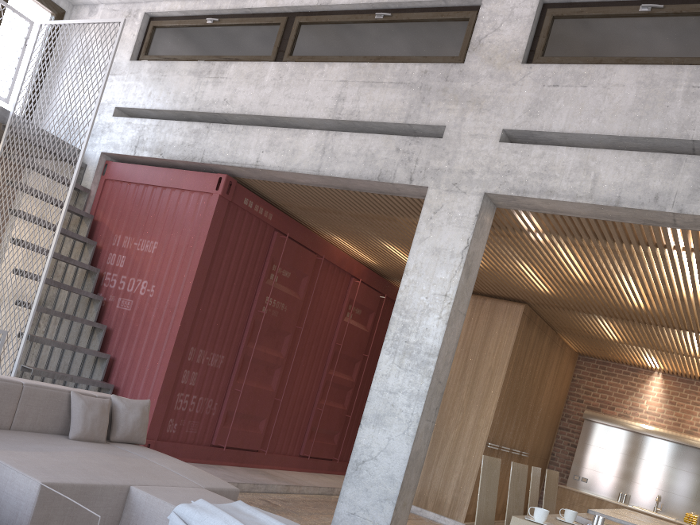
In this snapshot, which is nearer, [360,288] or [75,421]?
[75,421]

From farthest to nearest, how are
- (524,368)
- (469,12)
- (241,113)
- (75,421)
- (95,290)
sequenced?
(524,368) > (95,290) > (241,113) > (469,12) > (75,421)

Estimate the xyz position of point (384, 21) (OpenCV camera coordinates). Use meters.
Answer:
(0.34, -2.28, 7.12)

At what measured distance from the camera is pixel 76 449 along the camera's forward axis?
456cm

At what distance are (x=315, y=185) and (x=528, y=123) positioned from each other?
2260 mm

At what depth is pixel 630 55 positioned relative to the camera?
19.0 ft

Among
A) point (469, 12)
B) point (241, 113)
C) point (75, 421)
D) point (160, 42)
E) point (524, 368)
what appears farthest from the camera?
point (524, 368)

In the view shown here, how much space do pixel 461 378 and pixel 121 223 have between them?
4848 mm

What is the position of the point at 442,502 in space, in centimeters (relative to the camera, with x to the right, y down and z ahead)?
(126, 327, 916)

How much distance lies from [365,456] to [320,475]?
171 inches

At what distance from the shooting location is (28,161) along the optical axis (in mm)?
7766

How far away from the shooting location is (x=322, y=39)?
7.46 m

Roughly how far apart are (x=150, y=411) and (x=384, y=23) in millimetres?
4498

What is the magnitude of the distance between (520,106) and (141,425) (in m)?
4.03

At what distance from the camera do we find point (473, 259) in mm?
5944

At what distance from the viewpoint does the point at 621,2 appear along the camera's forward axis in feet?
19.5

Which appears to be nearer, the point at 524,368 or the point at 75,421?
the point at 75,421

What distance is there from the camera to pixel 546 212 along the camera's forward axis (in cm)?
593

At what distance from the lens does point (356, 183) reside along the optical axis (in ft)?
22.1

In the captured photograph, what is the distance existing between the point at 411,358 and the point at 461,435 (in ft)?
13.2

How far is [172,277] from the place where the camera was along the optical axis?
756 centimetres

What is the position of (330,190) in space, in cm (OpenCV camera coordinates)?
(-19, -71, 722)

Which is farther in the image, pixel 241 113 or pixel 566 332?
pixel 566 332
